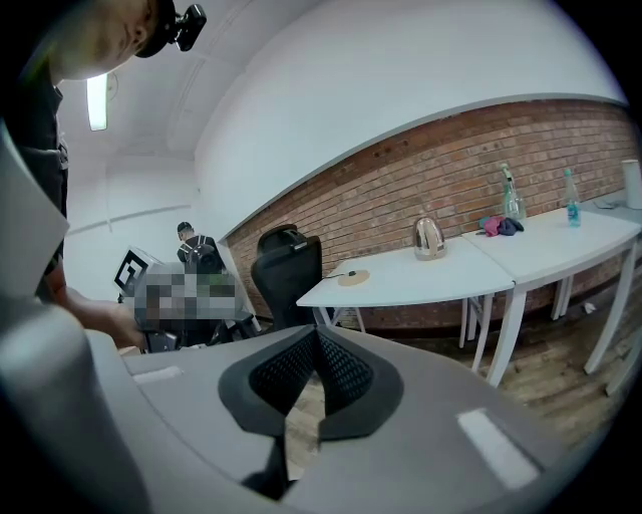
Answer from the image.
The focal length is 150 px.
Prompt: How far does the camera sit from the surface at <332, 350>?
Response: 0.076 meters

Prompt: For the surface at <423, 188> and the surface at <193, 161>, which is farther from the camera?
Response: The surface at <193, 161>

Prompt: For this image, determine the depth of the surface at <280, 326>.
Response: 0.735 meters

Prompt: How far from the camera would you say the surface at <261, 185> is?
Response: 1.285 meters

